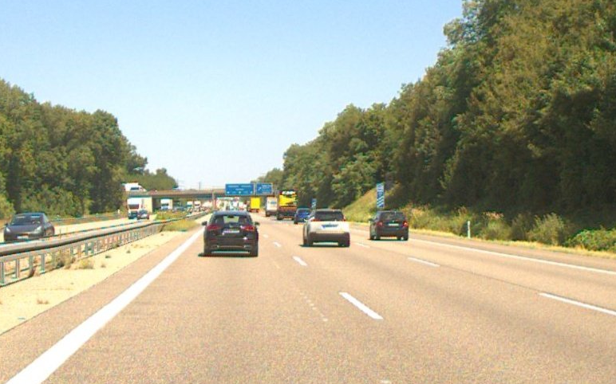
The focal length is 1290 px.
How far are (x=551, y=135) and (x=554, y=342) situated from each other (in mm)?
56602

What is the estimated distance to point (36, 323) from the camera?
17941 millimetres

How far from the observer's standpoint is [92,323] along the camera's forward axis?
17.9 meters

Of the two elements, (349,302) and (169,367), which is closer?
(169,367)

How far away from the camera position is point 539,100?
70.4m

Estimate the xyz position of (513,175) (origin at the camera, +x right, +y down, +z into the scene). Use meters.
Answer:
(12.72, -0.97, 80.39)

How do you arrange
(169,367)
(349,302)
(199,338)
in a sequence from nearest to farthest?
1. (169,367)
2. (199,338)
3. (349,302)

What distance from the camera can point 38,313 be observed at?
19659 millimetres

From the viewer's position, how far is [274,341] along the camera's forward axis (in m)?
15.6

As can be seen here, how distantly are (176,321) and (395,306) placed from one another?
4572 millimetres

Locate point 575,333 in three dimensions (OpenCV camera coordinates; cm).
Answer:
(349, 176, 1693)

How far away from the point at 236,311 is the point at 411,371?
7.81 m

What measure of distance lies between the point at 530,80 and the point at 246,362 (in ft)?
213

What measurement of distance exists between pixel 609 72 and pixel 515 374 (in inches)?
1942

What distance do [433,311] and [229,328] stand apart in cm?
443

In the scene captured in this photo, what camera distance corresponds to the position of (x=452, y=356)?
553 inches

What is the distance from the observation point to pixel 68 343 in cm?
1506

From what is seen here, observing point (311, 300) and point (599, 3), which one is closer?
point (311, 300)

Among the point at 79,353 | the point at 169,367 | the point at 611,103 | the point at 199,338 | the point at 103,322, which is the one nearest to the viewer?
the point at 169,367

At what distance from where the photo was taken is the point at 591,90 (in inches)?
2437

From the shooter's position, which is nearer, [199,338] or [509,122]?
[199,338]

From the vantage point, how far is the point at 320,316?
19406 mm

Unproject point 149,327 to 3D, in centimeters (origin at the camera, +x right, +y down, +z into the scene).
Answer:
(-215, 175, 1742)
